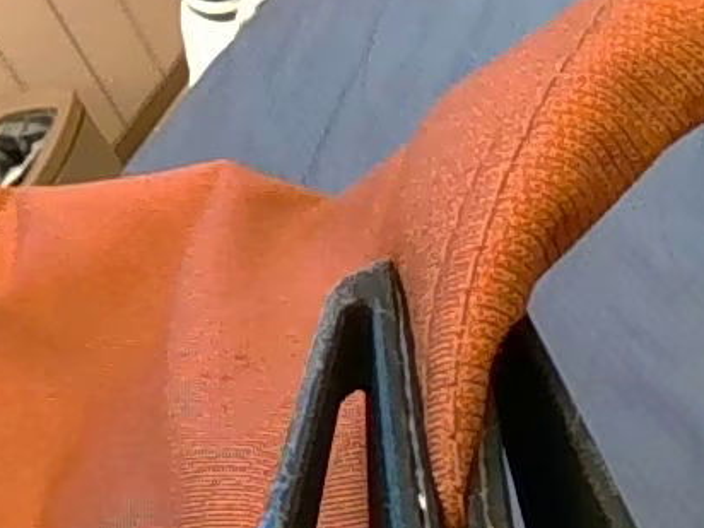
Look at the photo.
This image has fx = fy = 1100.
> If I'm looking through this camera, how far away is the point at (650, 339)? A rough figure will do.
around 59 cm
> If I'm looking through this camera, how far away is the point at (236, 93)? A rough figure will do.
around 86 cm
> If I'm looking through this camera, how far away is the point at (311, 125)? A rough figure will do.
around 80 cm
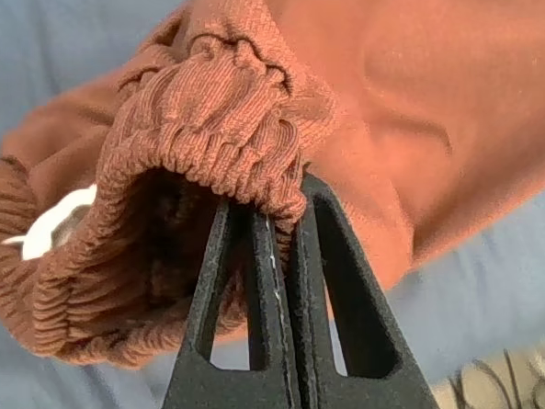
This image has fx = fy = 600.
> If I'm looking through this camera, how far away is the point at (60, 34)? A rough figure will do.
around 40 cm
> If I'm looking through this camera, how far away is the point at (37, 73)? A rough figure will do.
around 38 cm
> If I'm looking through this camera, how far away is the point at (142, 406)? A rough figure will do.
around 34 cm
